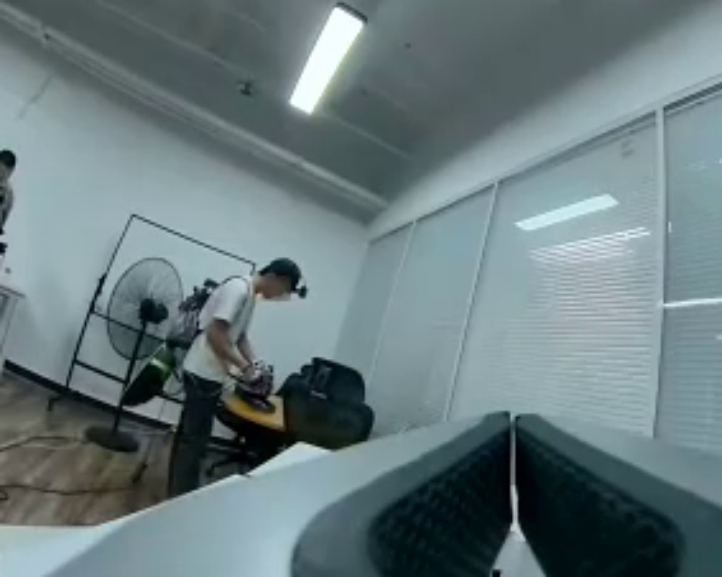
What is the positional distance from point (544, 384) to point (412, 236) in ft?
6.55

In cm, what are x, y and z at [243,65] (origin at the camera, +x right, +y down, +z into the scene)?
(-150.2, -246.1, 419.3)

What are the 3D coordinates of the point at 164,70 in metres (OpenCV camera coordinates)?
(-2.184, -2.102, 3.733)

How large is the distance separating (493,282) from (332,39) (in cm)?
182.2

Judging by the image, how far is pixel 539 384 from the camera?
1516 millimetres

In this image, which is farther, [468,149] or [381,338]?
[381,338]

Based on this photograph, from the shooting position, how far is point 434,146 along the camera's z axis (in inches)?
133.62

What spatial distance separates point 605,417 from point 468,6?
2846 mm

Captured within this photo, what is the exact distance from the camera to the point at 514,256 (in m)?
1.90

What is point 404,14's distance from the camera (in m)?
2.69

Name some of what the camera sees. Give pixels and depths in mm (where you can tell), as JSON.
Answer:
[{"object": "person", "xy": [215, 374], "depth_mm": 2485}, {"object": "fan", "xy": [141, 333]}]

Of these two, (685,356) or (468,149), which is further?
(468,149)

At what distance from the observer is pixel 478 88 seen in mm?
2953

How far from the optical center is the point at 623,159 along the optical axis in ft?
4.29

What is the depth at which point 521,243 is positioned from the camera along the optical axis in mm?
1860

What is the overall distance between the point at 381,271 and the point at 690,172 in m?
2.90

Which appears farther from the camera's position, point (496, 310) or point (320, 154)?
point (320, 154)

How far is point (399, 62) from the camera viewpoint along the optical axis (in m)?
3.22
